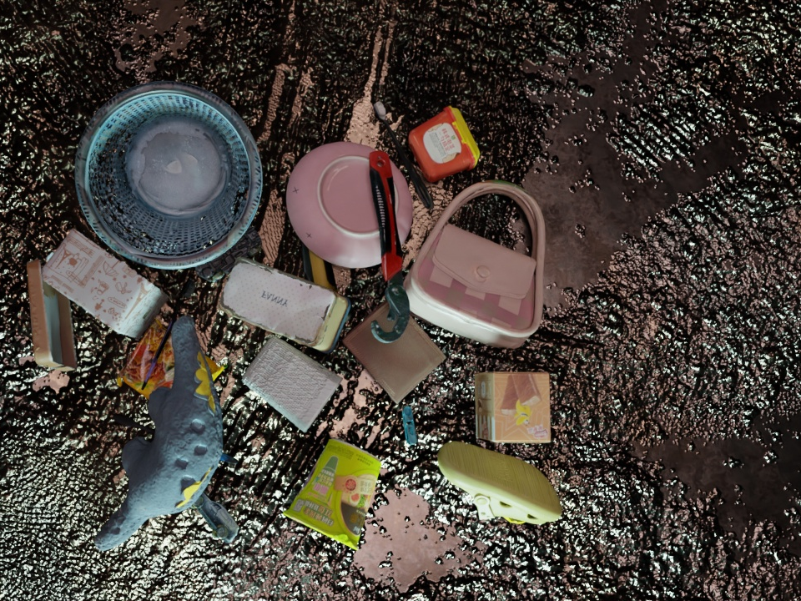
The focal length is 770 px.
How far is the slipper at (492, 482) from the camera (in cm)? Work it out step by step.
Edges: (440, 469), (561, 505)
Real size across the line of sight ≈ 17.6 cm
Size in the image = √((561 - 440)² + (505 - 469)²) = 126 px
Distance = focal length · real size / size in the image = 770 · 17.6 / 126 = 107.6 cm
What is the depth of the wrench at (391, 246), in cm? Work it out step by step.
Edges: (385, 153), (390, 343)
Real size across the line of sight ≈ 26.3 cm
Size in the image = √((390 - 385)² + (343 - 153)²) = 190 px
Distance = focal length · real size / size in the image = 770 · 26.3 / 190 = 106.6 cm
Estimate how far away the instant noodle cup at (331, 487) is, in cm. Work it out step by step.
Edges: (360, 449), (319, 532)
Real size across the line of sight ≈ 12.7 cm
Size in the image = √((360 - 319)² + (532 - 449)²) = 93 px
Distance = focal length · real size / size in the image = 770 · 12.7 / 93 = 105.2 cm
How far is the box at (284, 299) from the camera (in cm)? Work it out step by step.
Edges: (224, 282), (342, 327)
Real size across the line of sight ≈ 17.5 cm
Size in the image = √((342 - 224)² + (327 - 282)²) = 126 px
Distance = focal length · real size / size in the image = 770 · 17.5 / 126 = 106.9 cm
